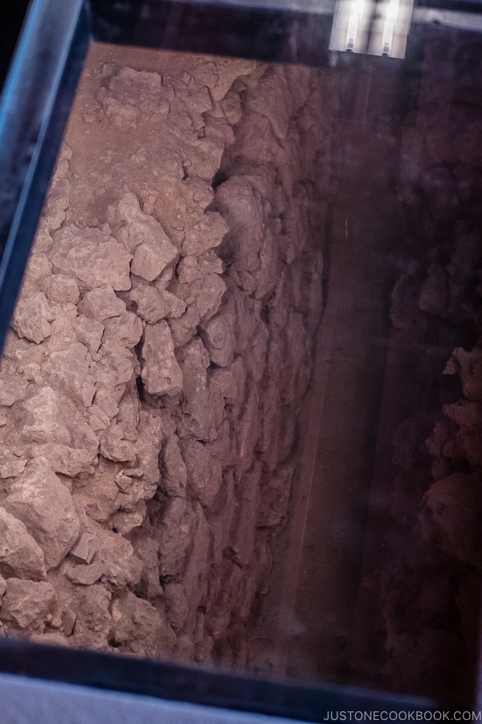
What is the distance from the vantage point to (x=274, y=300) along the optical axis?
9.92 feet

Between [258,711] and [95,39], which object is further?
[95,39]

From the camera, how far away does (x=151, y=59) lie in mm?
2260

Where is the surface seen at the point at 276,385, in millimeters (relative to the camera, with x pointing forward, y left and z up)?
(2980, -160, -106)

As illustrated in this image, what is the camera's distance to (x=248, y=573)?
2557 mm

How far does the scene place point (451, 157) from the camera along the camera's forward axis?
106 inches

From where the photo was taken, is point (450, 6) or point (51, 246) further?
point (51, 246)

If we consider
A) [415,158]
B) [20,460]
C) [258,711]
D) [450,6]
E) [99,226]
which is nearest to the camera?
[258,711]

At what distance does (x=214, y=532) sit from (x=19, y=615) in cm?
95

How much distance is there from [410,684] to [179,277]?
5.04 feet

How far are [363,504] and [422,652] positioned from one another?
2.14ft

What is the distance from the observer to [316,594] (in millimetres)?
2326

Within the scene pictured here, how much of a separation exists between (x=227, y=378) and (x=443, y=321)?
98cm

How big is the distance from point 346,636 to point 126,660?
124cm

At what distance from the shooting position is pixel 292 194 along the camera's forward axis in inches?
125

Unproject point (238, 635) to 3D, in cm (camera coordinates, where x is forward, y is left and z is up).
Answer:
(212, 1, -87)

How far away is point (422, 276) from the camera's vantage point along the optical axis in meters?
3.06

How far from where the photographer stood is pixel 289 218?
3.14m

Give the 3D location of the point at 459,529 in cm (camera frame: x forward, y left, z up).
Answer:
(211, -69, -53)

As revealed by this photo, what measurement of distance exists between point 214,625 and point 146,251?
1.28 metres

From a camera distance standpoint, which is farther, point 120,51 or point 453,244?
point 453,244

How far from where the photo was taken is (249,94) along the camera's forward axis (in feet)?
9.14

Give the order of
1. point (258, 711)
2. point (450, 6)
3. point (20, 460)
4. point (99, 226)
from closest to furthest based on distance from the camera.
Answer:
point (258, 711)
point (450, 6)
point (20, 460)
point (99, 226)
